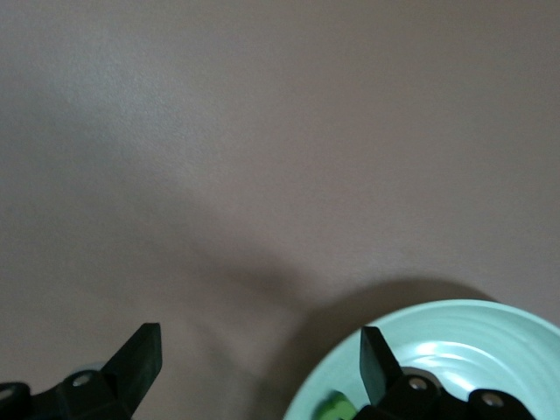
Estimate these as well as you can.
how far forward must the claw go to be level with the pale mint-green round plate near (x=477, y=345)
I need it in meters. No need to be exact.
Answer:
It's 0.03 m.
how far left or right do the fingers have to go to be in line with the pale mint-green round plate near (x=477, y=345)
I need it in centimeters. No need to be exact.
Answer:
Maybe 12 cm right.
